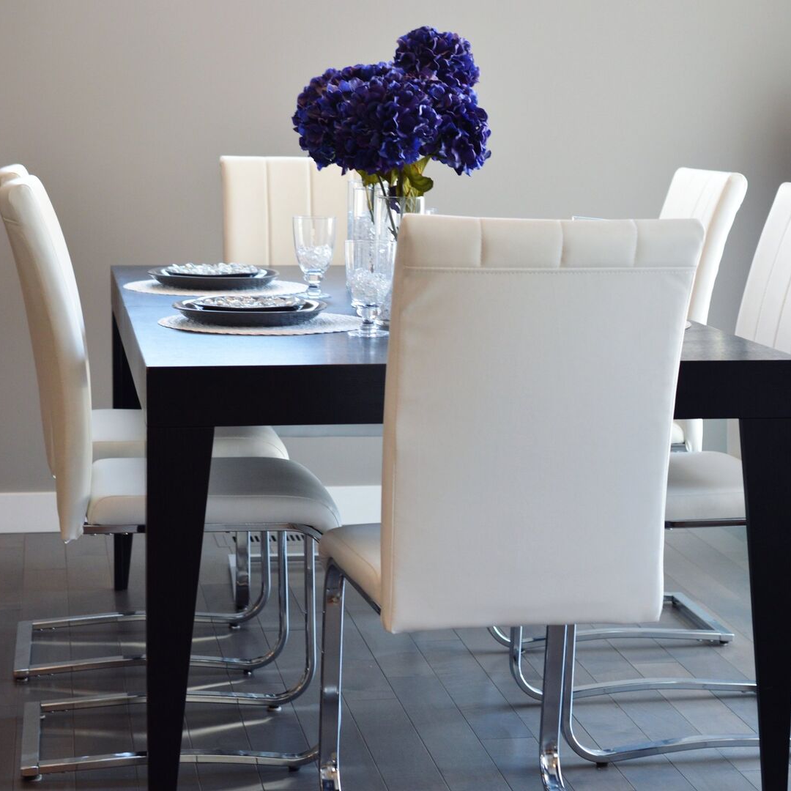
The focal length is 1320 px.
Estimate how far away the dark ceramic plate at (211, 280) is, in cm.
293.4
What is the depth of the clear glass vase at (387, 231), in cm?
241.4
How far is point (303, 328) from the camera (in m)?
2.33
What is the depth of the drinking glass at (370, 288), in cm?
242.0
